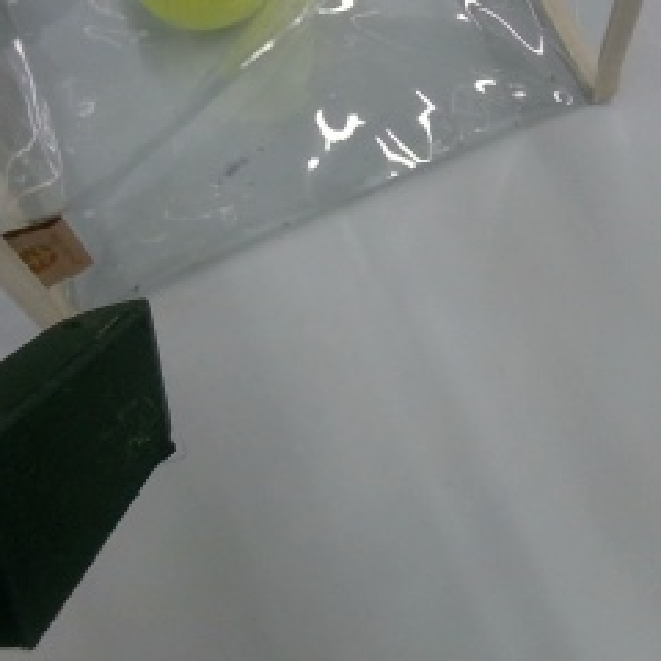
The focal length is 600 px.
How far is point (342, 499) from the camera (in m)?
0.218
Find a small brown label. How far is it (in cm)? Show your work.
Pixel: (50, 252)
Opposite edges: (28, 264), (72, 231)
Apparent size = sqrt((72 - 28)^2 + (264 - 231)^2) = 55 px
Physical size ≈ 1.8 cm
Depth = focal length * physical size / apparent size = 600 * 1.8 / 55 = 19.6 cm
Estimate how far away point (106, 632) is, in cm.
20.6
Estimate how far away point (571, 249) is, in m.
0.242
